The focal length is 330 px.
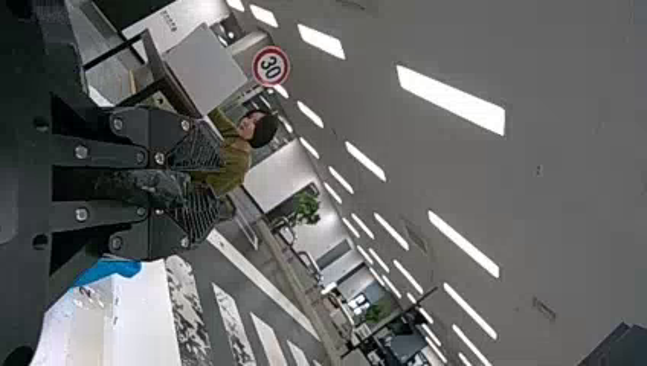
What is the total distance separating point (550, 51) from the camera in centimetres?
191.4

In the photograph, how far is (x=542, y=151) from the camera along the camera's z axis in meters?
2.404

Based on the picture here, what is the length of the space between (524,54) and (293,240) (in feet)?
23.589

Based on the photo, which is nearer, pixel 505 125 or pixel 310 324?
pixel 505 125

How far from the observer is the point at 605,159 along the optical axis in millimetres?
2007

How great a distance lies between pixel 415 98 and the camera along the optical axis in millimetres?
3474

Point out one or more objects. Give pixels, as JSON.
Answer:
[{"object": "packet", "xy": [145, 185]}]

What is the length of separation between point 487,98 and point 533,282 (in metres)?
2.235

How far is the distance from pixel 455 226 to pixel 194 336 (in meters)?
3.453

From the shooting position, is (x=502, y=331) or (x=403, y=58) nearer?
(x=403, y=58)

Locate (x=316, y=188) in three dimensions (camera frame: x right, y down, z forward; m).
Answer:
(-0.326, 0.184, 8.957)

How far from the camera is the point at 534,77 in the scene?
82.76 inches

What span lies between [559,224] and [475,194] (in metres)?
0.945

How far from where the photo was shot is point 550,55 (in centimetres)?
193.2

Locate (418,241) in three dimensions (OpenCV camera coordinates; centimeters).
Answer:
(164.7, 110.2, 605.4)

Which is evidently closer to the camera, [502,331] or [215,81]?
[215,81]

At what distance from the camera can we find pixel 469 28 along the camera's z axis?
2.330 meters

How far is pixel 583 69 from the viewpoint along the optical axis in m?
1.808
